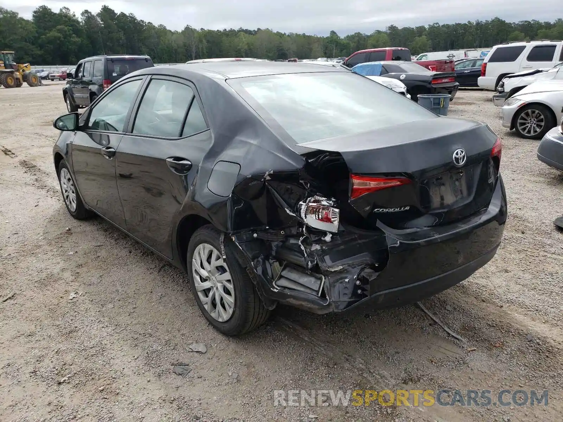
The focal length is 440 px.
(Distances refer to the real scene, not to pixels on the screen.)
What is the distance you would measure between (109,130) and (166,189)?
1.25 metres

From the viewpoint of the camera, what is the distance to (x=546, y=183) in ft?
19.6

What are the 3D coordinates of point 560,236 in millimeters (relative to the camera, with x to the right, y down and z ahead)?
(2700, 247, 4230)

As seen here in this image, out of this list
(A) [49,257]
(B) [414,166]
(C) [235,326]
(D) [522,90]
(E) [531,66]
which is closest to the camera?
(B) [414,166]

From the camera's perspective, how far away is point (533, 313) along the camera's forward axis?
3.08 meters

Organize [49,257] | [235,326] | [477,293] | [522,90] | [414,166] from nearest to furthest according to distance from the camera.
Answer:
[414,166], [235,326], [477,293], [49,257], [522,90]

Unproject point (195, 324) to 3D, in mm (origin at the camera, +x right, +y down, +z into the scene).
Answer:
(-620, 812, 3137)

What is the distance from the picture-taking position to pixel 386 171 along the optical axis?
7.14 feet

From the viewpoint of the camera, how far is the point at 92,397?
2492mm

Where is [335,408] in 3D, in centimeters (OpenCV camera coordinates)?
(29, 106, 234)

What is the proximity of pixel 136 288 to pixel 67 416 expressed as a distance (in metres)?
1.37

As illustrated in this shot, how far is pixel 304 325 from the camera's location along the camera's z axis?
3.03 m

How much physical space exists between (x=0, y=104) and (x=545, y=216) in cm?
2372

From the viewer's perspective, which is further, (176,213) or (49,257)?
(49,257)

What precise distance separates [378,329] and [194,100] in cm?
203

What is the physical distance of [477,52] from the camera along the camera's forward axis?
31984 millimetres

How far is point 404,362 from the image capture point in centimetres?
265

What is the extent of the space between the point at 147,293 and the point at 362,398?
1971 millimetres

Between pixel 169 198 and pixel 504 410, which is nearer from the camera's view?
pixel 504 410

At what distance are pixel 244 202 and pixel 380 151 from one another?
81 cm

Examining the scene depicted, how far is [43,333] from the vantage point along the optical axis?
3088mm

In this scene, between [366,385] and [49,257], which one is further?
[49,257]

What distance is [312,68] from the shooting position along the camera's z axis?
3.60 metres
